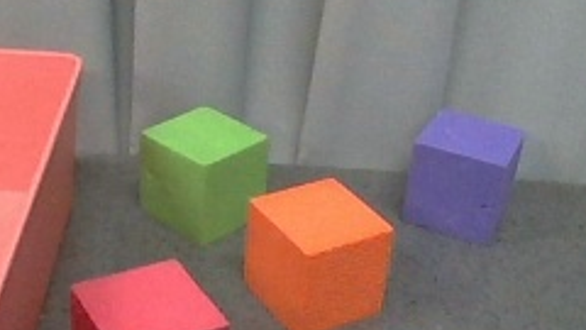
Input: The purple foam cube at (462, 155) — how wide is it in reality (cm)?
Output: about 7 cm
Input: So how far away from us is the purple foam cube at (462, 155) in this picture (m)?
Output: about 0.63 m
